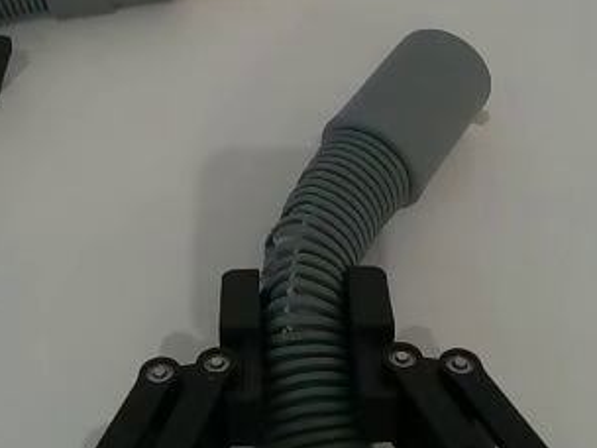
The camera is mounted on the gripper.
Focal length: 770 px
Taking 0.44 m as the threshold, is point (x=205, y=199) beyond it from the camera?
No
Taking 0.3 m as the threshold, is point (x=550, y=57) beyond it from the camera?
No
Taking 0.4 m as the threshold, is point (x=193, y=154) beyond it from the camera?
No
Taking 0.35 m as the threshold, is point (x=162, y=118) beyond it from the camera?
No
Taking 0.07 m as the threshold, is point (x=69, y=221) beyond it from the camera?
Yes
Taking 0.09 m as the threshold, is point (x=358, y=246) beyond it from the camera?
Yes
